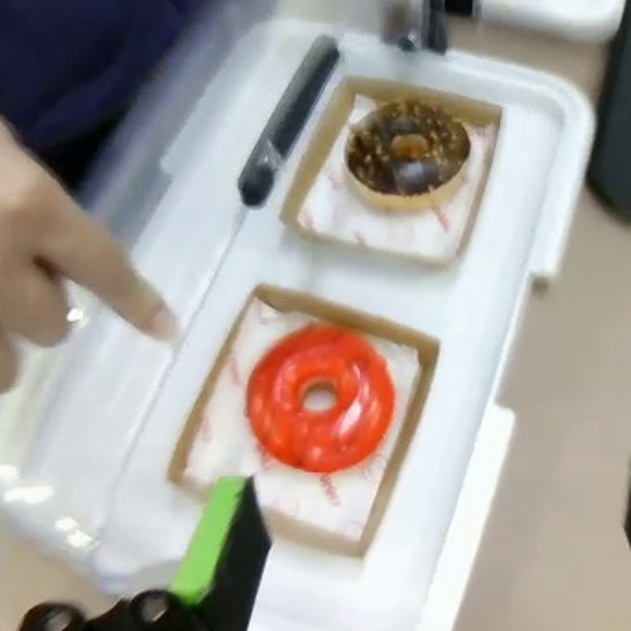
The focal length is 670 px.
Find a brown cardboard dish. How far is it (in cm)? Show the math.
Position in the image: (476, 113)
Opposite edges: (308, 149), (484, 189)
Size in the image = √((484 − 308)² + (189 − 149)²) = 180 px
Actual size ≈ 13.4 cm
Distance = focal length × actual size ÷ size in the image = 670 × 13.4 ÷ 180 = 49.9 cm
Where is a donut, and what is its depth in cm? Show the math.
Position in the image: (338, 436)
Opposite edges: (254, 434), (386, 368)
Size in the image = √((386 − 254)² + (434 − 368)²) = 148 px
Actual size ≈ 8.9 cm
Distance = focal length × actual size ÷ size in the image = 670 × 8.9 ÷ 148 = 40.3 cm
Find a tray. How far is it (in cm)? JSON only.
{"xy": [71, 452], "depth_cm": 41.3}
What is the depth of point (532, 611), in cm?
36.6
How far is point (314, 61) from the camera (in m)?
0.291
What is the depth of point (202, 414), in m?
0.407
